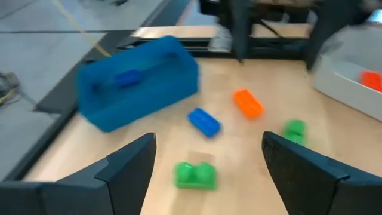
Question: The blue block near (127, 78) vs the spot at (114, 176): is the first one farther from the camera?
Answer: yes

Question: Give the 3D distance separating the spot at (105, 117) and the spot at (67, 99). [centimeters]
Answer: 184.8 cm

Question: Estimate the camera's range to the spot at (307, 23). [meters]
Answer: 0.562 m

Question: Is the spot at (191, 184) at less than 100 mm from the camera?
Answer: no

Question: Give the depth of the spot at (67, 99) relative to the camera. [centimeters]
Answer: 187.9 cm

